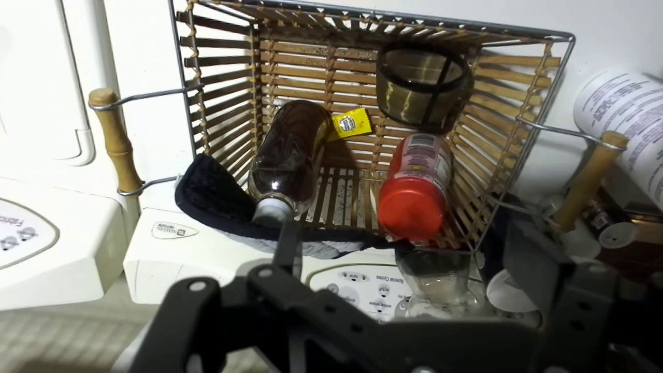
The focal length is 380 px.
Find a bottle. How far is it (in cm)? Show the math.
Location: (288, 154)
Opposite edges: (255, 156), (318, 171)
Size in the image = sqrt((318 - 255)^2 + (171 - 156)^2) = 65 px
True size ≈ 6.0 cm
Depth = focal length * true size / size in the image = 380 * 6.0 / 65 = 35.1 cm
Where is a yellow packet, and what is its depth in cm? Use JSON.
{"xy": [350, 122], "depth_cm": 44.7}
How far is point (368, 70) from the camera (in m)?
0.42
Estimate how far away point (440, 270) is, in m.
0.47
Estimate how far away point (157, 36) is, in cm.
41.4
